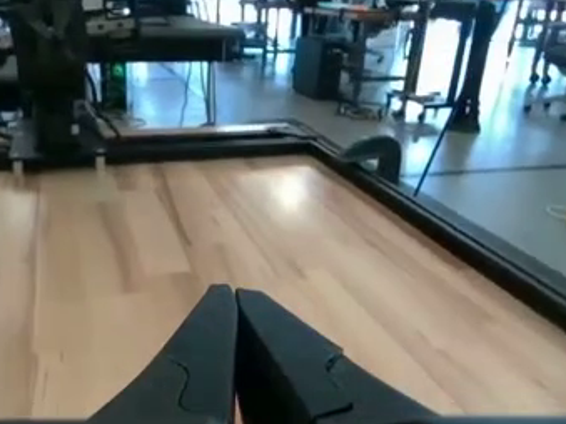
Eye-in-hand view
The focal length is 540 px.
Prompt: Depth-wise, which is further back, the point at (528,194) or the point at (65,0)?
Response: the point at (528,194)

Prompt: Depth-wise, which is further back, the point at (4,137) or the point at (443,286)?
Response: the point at (4,137)

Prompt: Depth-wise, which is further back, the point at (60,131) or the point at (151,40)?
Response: the point at (151,40)

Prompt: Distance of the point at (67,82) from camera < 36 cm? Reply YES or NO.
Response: NO

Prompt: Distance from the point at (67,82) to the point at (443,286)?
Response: 50 cm

